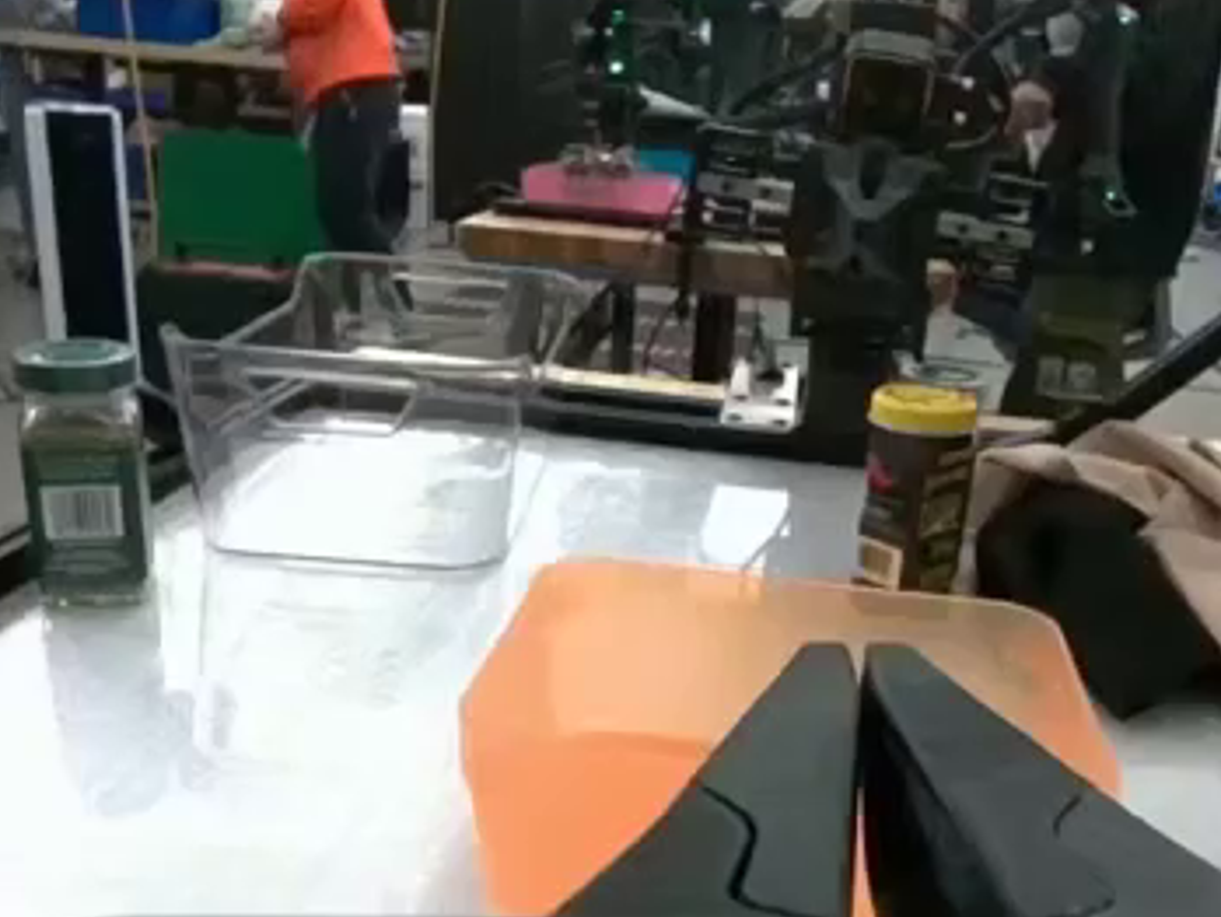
What would a ruler say the green-lidded spice jar at (78, 428) is, lengthwise? Round it.
Answer: Around 11cm.
What is the distance between the camera and the green-lidded spice jar at (78, 428)? Round it.
Answer: Around 45cm.
